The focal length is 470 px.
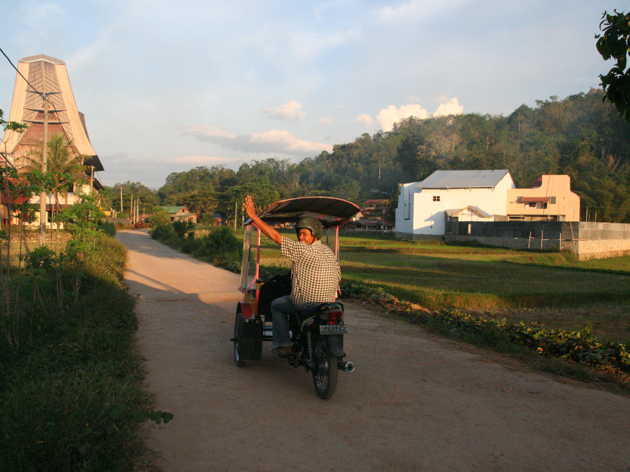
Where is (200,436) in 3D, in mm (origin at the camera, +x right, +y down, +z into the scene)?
(-874, 1531, 3590)

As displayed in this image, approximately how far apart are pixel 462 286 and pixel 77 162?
96.1 feet

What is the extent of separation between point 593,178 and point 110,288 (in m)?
66.6

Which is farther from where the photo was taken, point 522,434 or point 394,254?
point 394,254

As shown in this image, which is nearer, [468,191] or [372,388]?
[372,388]

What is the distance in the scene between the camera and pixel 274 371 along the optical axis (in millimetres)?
5563

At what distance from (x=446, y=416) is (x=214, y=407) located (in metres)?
2.04

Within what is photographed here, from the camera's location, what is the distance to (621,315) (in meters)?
11.6

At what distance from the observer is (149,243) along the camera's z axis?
33.4 meters

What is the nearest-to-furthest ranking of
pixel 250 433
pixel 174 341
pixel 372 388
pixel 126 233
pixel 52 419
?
1. pixel 52 419
2. pixel 250 433
3. pixel 372 388
4. pixel 174 341
5. pixel 126 233

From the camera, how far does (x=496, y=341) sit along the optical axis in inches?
275

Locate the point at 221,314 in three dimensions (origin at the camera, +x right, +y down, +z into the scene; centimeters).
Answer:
(-178, 149, 896)

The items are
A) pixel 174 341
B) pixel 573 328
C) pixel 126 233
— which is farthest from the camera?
pixel 126 233

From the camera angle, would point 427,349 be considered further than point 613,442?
Yes

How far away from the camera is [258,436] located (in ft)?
11.9

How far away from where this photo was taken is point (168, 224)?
145ft

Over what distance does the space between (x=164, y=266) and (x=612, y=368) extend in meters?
15.6

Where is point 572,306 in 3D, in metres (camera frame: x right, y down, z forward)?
(6.84, 1.88, 12.81)

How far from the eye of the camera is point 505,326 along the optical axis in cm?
765

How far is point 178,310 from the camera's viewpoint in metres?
9.08

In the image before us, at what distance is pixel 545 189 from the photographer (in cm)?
5348

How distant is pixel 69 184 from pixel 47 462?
6964 mm

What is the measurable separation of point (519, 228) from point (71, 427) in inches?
1434
